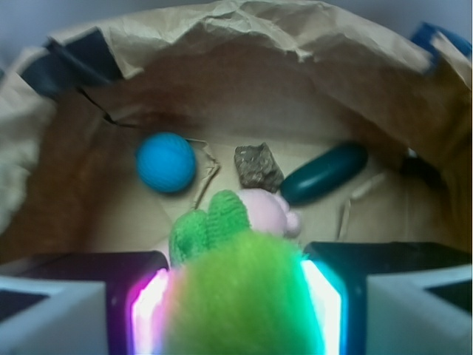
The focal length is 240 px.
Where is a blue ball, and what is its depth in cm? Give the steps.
Location: (165, 155)
Opposite edges: (166, 133), (166, 192)
Span in the image = 192 − 133 = 59 px
True span ≈ 4.1 cm
Distance = focal length × true span ÷ span in the image = 240 × 4.1 ÷ 59 = 16.7 cm
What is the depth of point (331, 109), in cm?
17.2
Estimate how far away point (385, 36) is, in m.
0.096
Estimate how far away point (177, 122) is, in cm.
20.7
